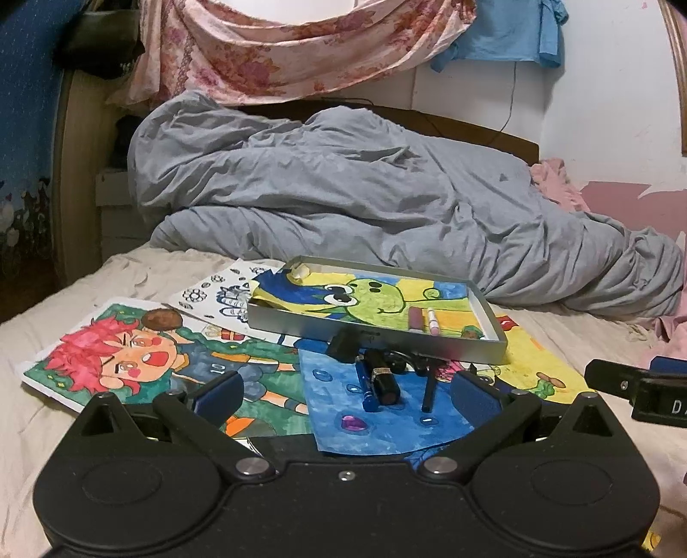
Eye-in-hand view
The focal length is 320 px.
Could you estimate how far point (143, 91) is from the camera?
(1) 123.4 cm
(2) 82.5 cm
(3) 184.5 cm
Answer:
2
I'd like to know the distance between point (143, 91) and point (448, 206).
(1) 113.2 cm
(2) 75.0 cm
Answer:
1
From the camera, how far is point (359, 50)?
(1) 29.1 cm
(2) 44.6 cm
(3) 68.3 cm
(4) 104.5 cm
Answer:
4
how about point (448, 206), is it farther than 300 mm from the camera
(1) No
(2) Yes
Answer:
2
